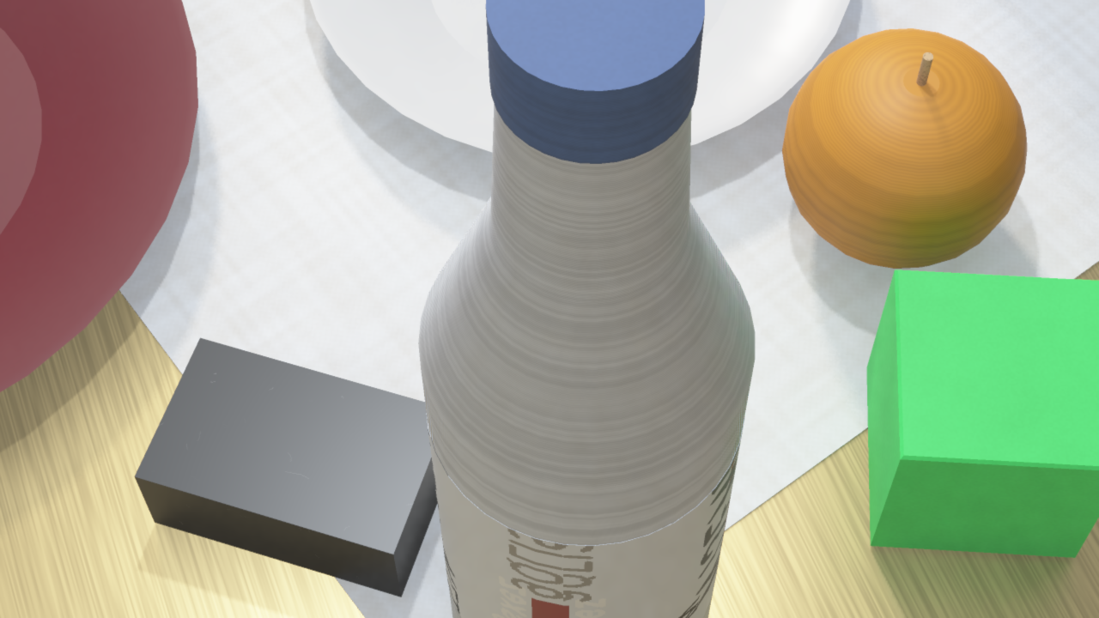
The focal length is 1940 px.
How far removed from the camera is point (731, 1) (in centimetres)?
55.4

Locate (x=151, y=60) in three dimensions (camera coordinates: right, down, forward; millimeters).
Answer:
(-109, -68, 531)

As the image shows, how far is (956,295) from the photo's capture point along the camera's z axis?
452mm

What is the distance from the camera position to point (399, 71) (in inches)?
20.85

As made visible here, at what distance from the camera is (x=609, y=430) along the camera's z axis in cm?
32.1

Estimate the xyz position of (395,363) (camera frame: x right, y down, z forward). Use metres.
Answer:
(-0.040, 0.014, 0.500)

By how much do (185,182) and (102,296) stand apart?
0.052 meters

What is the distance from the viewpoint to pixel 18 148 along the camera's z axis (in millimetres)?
530

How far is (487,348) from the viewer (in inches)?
12.56

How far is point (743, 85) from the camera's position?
52.6cm

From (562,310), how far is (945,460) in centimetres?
15.6

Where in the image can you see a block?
[294, 467]

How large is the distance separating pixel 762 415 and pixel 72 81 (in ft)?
0.693

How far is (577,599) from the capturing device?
1.221 ft

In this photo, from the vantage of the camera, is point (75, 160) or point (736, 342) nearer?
point (736, 342)

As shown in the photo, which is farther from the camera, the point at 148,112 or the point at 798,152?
the point at 148,112

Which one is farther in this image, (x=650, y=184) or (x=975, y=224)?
(x=975, y=224)

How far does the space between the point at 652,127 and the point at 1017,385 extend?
19.9 cm
